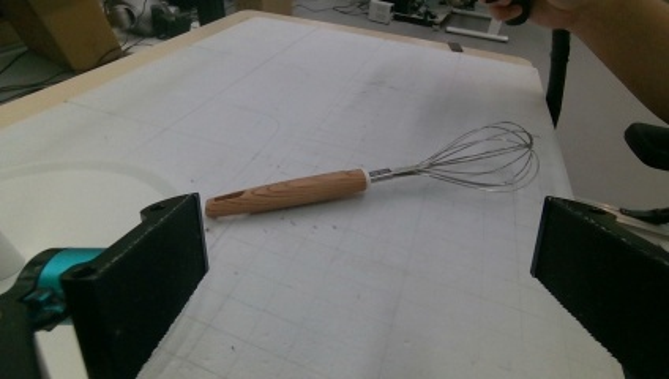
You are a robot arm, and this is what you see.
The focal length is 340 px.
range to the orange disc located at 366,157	orange disc not visible
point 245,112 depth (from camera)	15.2 inches
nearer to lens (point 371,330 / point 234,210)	point 371,330
